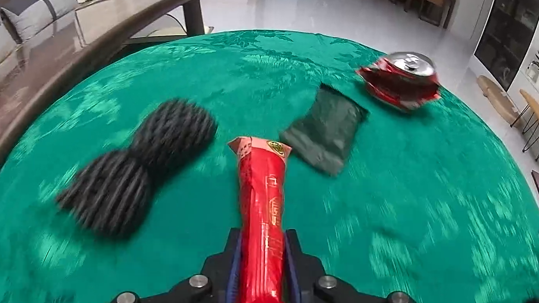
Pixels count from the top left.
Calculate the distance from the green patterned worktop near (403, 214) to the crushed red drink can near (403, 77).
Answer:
13.2 centimeters.
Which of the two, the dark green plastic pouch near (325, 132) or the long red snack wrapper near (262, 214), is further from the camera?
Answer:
The dark green plastic pouch.
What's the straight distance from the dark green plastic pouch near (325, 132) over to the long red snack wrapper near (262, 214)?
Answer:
10.1 centimeters.
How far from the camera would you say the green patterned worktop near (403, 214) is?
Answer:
14.7 centimeters.
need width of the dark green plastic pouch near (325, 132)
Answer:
4.7 centimeters.
